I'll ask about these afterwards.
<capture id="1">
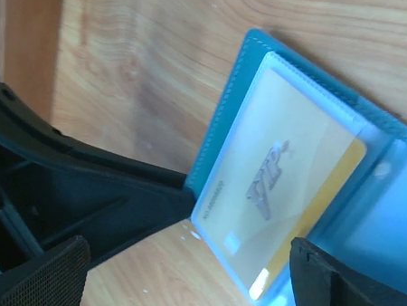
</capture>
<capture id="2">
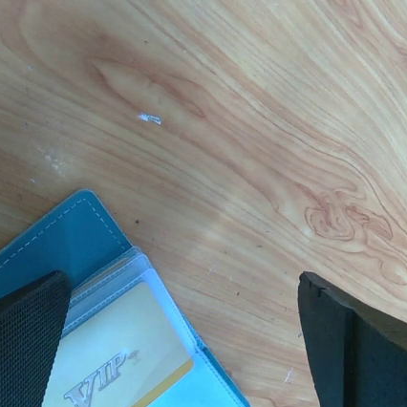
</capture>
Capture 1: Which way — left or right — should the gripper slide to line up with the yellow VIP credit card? right
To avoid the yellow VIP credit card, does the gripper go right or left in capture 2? right
